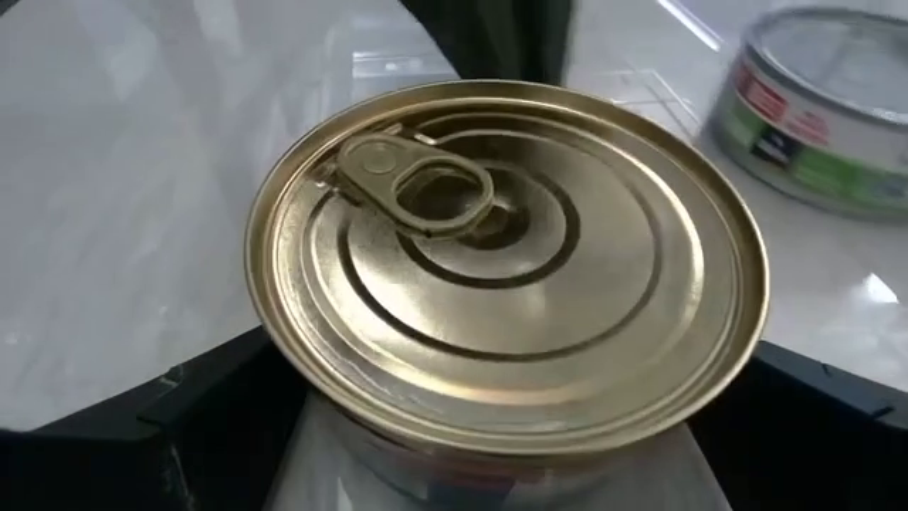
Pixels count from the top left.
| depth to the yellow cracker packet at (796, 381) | Yellow cracker packet not visible. |
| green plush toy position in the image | Not in the image. |
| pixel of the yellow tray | Can't see any yellow tray. |
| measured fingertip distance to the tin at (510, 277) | 0.03 metres. |
